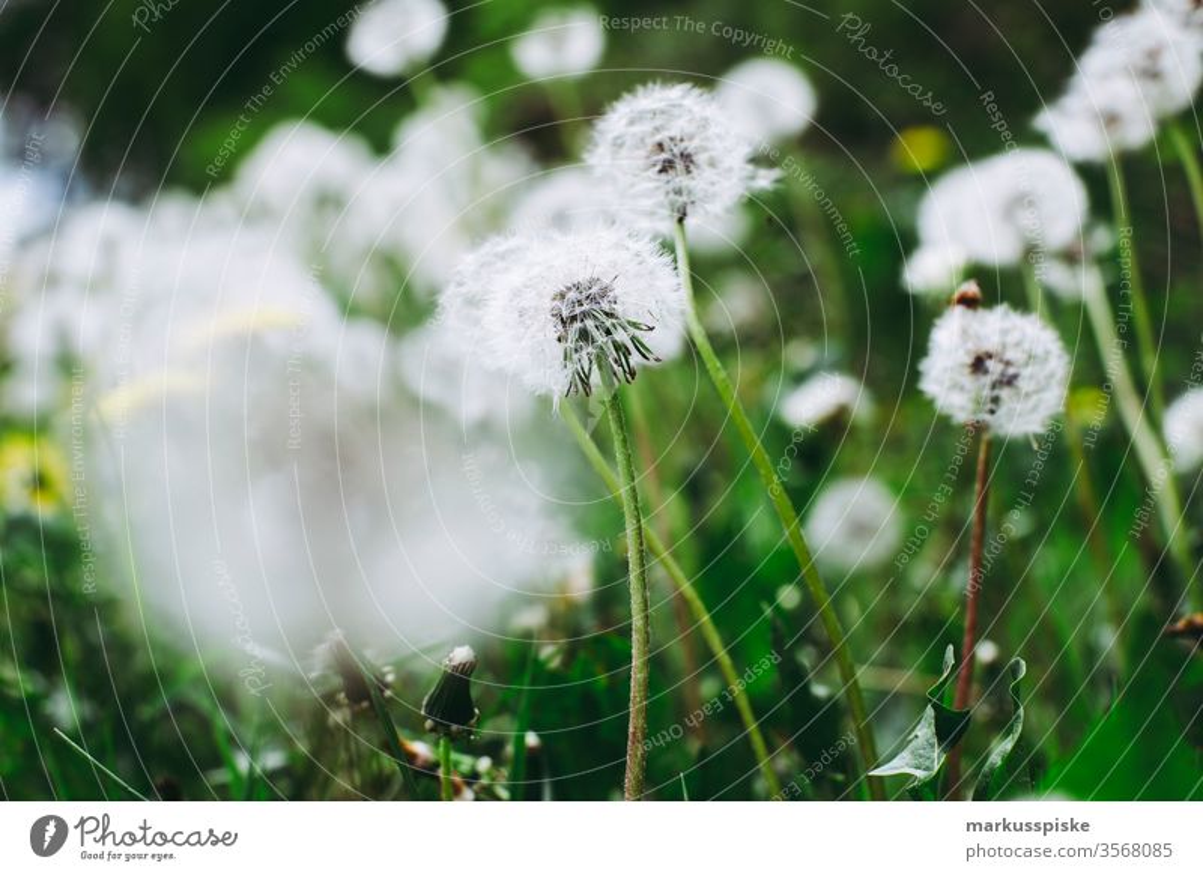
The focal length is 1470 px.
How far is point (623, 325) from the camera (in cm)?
30.6
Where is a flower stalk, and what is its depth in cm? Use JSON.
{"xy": [782, 514], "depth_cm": 31.5}
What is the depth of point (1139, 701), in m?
0.358
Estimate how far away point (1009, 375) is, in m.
0.343
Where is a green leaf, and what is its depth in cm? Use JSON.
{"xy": [930, 738], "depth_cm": 31.7}
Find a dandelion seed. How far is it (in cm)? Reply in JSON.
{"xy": [569, 307], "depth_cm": 30.5}
